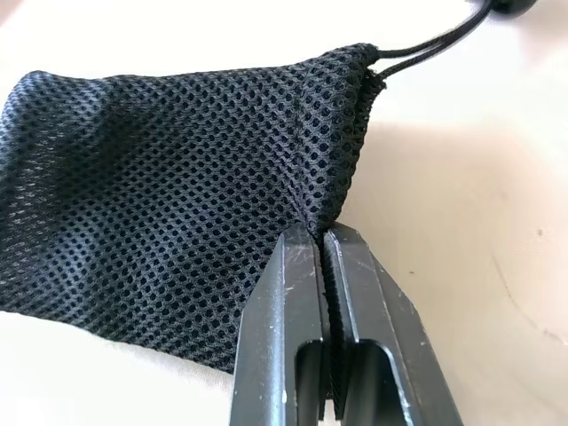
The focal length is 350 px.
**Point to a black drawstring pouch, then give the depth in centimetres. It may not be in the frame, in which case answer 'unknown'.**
[177, 177], 11.4 cm

